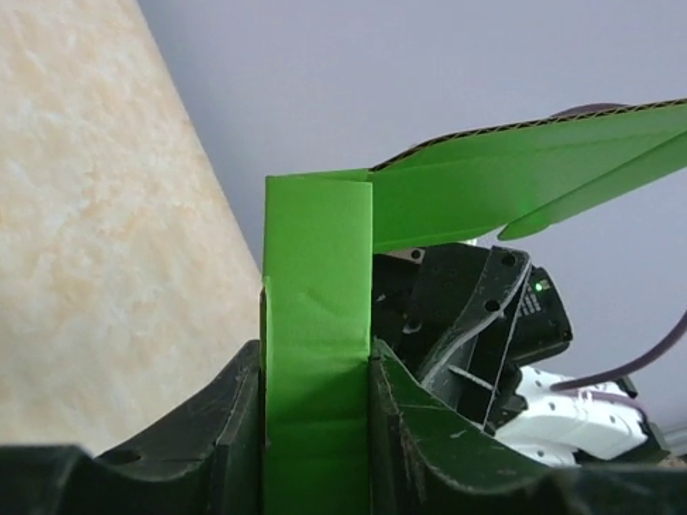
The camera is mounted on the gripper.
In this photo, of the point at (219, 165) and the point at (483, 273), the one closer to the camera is the point at (483, 273).
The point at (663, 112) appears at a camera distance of 13.2 cm.
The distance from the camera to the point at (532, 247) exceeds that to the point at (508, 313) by 48.7 cm.
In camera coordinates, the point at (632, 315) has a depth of 79.0 cm.
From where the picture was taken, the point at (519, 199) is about 16.3 cm away.
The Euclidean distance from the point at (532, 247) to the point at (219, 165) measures 47.4 cm.
